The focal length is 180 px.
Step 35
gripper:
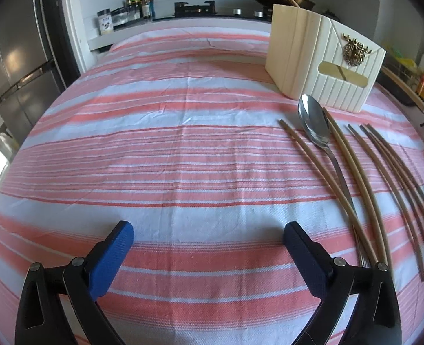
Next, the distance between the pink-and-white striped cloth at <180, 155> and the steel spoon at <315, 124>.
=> 0.138 meters
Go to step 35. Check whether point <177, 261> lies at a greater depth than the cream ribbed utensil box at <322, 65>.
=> no
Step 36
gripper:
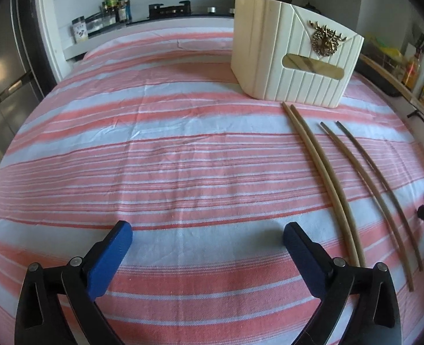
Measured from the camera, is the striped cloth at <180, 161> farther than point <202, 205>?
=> yes
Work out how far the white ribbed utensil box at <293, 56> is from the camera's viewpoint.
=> 0.148 meters
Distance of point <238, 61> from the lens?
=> 0.211 meters
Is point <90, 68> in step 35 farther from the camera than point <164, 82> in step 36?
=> yes
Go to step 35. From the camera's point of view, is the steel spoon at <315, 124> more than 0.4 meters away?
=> no
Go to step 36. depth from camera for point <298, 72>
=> 0.163 meters
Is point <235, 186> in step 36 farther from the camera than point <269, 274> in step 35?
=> yes
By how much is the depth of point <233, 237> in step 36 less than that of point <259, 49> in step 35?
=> 0.232 meters
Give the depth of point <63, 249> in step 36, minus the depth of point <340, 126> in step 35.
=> -0.088 meters
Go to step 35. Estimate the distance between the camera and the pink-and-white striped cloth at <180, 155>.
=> 0.145 meters
